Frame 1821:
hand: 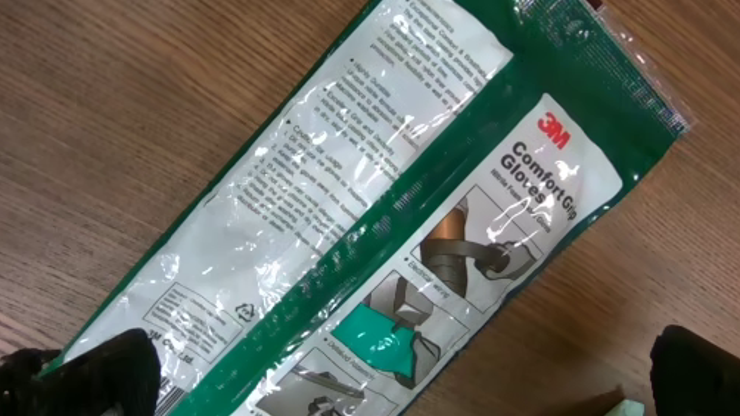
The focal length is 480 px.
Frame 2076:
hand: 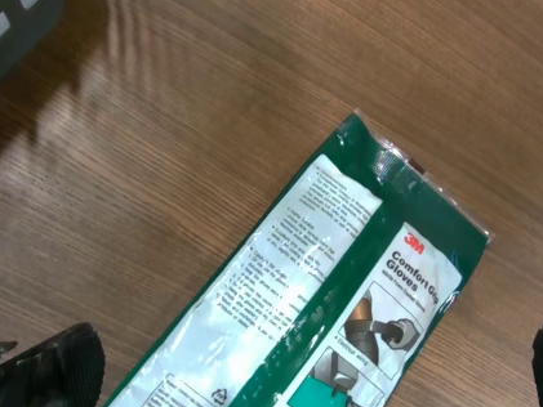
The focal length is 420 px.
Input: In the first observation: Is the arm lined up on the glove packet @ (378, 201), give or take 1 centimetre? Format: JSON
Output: {"result": false}
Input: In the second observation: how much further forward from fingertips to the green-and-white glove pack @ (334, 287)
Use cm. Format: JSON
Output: {"result_cm": 13.2}
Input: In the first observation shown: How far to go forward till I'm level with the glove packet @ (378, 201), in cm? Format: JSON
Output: {"result_cm": 9.8}
